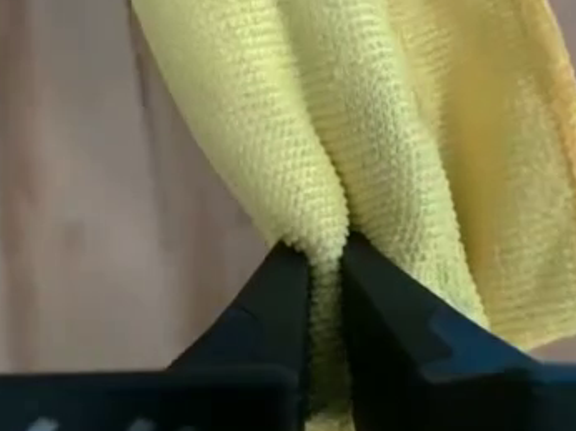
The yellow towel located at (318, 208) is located 0.02 m from the end effector's fingertips.
